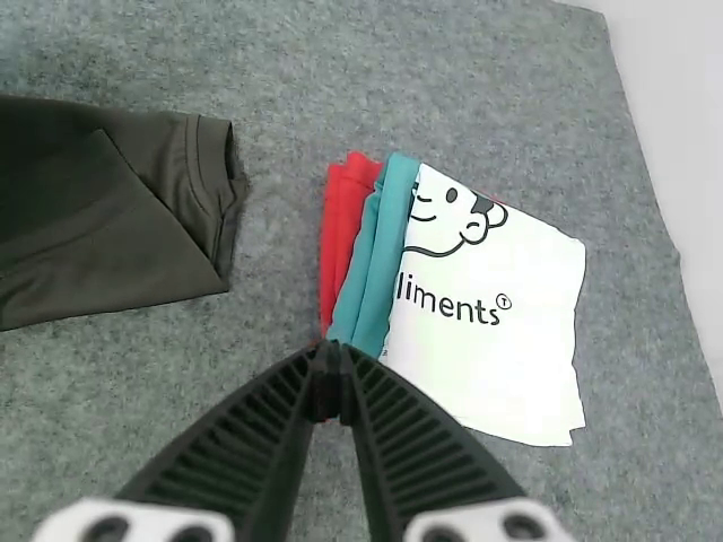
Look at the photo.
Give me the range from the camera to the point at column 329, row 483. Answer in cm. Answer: 31.0cm.
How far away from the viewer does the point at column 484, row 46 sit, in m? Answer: 0.494m.
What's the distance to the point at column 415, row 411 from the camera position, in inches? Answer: 4.1in.
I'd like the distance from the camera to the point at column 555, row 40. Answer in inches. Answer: 21.3in.
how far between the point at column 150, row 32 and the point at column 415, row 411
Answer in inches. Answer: 14.4in.
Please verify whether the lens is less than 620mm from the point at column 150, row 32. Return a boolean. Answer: True
